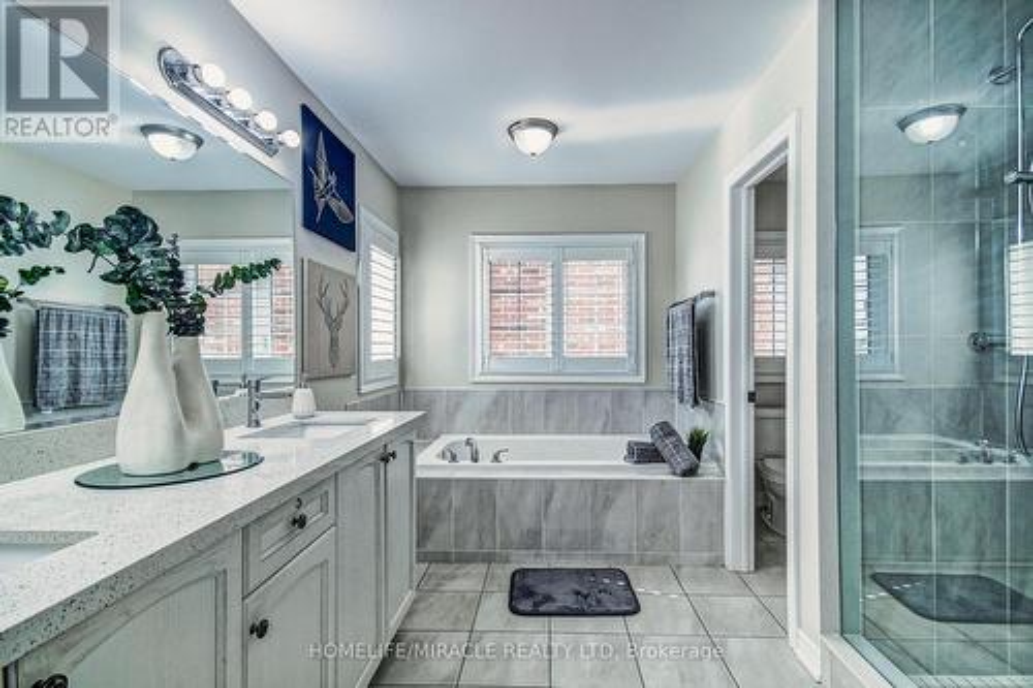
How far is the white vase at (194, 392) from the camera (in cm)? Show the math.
Edges: (185, 337), (210, 461)
Physical span ≈ 32.0 cm
Span in pixels = √((210 − 185)² + (461 − 337)²) = 126 px
Focal length ≈ 550 px
Distance = focal length × physical span ÷ span in pixels = 550 × 32.0 ÷ 126 = 139.7 cm
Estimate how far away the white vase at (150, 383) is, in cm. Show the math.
Edges: (143, 314), (173, 472)
Physical span ≈ 36.8 cm
Span in pixels = √((173 − 143)² + (472 − 314)²) = 161 px
Distance = focal length × physical span ÷ span in pixels = 550 × 36.8 ÷ 161 = 125.7 cm
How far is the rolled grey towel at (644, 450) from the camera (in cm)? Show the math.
Edges: (623, 458), (664, 460)
Physical span ≈ 25.1 cm
Span in pixels = √((664 − 623)² + (460 − 458)²) = 41 px
Distance = focal length × physical span ÷ span in pixels = 550 × 25.1 ÷ 41 = 336.7 cm
